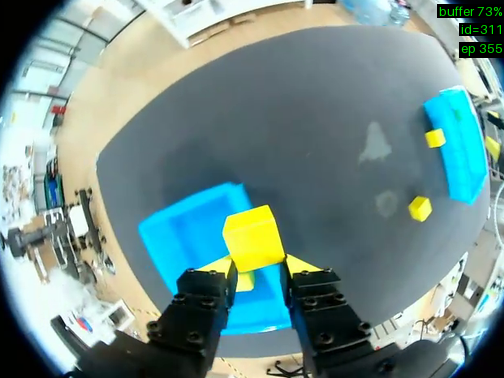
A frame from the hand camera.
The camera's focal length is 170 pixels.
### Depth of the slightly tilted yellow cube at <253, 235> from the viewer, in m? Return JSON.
{"estimate_m": 0.103}

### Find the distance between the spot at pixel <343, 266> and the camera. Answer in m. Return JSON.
{"estimate_m": 0.237}

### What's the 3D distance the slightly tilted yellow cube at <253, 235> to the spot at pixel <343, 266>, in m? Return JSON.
{"estimate_m": 0.228}

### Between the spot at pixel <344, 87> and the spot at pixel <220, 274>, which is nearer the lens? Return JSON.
{"estimate": "spot at pixel <220, 274>"}

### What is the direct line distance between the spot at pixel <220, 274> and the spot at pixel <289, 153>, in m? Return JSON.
{"estimate_m": 0.193}

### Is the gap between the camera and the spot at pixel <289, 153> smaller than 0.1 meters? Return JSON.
{"estimate": false}

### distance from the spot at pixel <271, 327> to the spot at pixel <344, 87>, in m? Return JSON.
{"estimate_m": 0.394}

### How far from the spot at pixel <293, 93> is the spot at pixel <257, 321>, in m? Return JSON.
{"estimate_m": 0.365}

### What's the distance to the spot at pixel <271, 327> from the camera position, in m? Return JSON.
{"estimate_m": 0.193}

